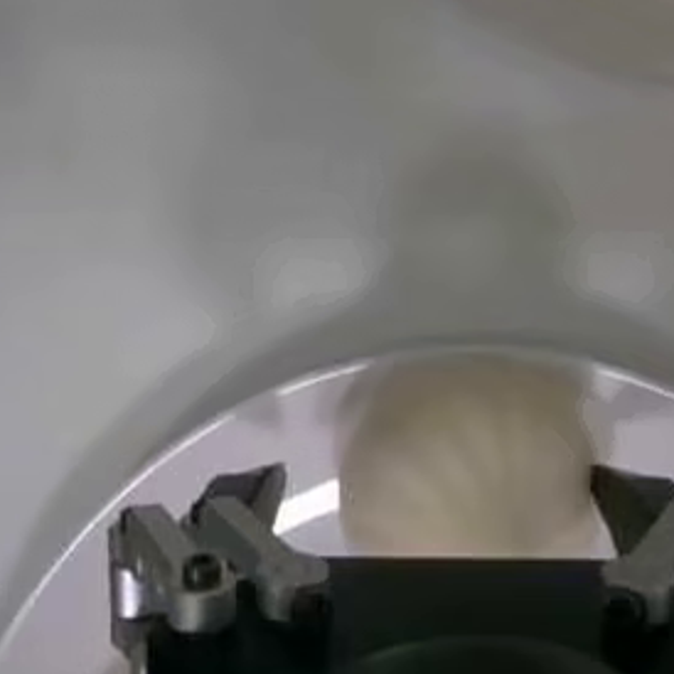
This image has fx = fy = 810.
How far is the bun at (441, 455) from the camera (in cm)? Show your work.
Physical span ≈ 7.9 cm
Edges: (338, 455), (596, 455)
Span in the image = 596 − 338 = 258 px
Depth = focal length × physical span / span in the image = 810 × 7.9 / 258 = 24.8 cm
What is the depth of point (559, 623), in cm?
14.5
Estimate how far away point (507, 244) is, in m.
0.28
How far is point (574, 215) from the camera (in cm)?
28.0
